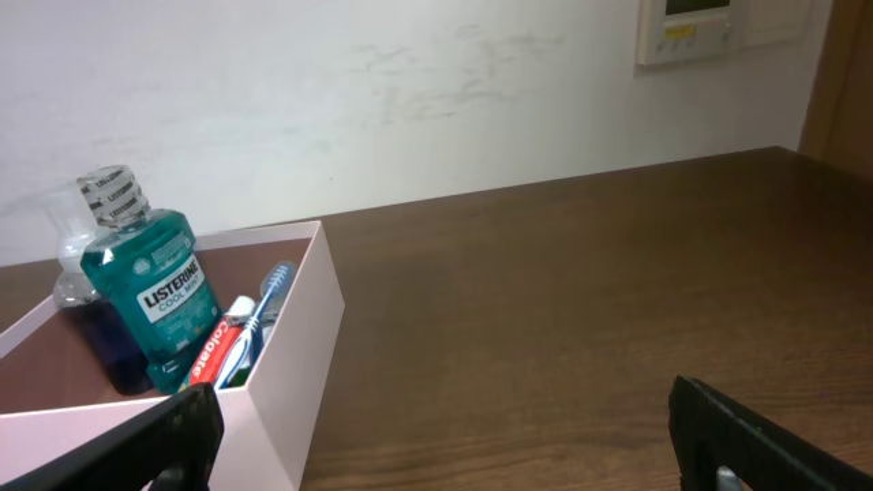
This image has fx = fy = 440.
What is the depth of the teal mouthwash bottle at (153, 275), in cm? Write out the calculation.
Actual span ≈ 14.9 cm
Endpoints: (90, 174), (200, 350)
Span in the image = √((200 − 90)² + (350 − 174)²) = 208 px
Depth = focal length × actual span ÷ span in the image = 440 × 14.9 ÷ 208 = 31.5 cm
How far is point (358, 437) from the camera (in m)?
0.296
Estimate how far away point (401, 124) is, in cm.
58.5
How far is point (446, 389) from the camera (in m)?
0.323
